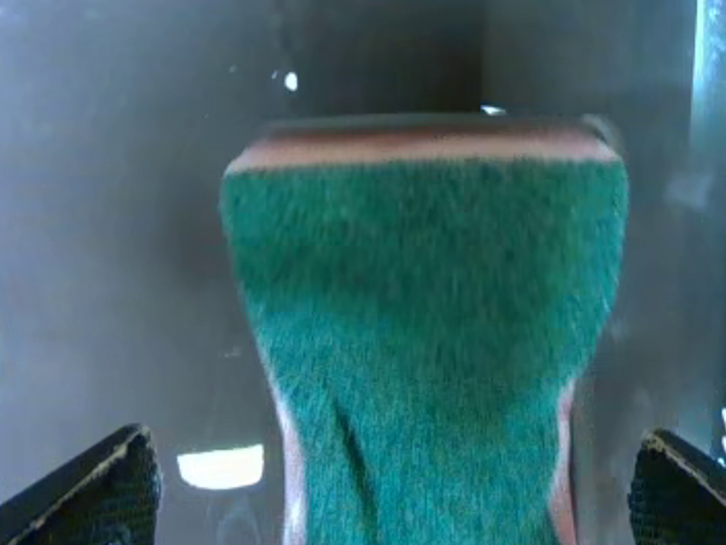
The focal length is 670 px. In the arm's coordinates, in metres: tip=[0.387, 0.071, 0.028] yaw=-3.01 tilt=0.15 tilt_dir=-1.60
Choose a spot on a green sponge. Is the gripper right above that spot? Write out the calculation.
Green sponge: pixel (427, 269)
Spot straight below the gripper: (390, 448)
Offset right in the image ≈ 0.005 m
Offset up in the image ≈ 0.029 m
Image right, in the arm's axes = (cos(yaw), sin(yaw)) = (cos(-3.01), sin(-3.01)) = (-0.991, -0.131)
Image up, in the arm's axes = (-sin(yaw), cos(yaw)) = (0.131, -0.991)
Move = offset right · image right + offset up · image up = 0.005 · (-0.991, -0.131) + 0.029 · (0.131, -0.991) = (-0.001, -0.029) m
New position = tip + move = (0.387, 0.071) + (-0.001, -0.029) = (0.386, 0.042) m
Distance to move = √((-0.001)² + (-0.029)²) = 0.029 m
Lined up (within 0.02 m)? 0.029 ≥ 0.02, so no
